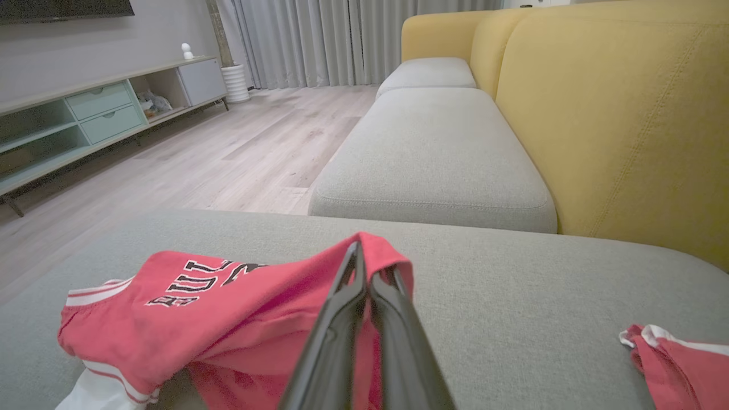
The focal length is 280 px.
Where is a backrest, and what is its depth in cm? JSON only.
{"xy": [613, 94], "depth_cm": 46.4}
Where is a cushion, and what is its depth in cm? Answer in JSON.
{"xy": [439, 72], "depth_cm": 181.3}
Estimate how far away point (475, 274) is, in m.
0.366
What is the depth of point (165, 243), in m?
0.480
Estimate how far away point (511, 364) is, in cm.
26.9
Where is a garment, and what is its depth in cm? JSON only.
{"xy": [180, 308], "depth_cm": 23.6}
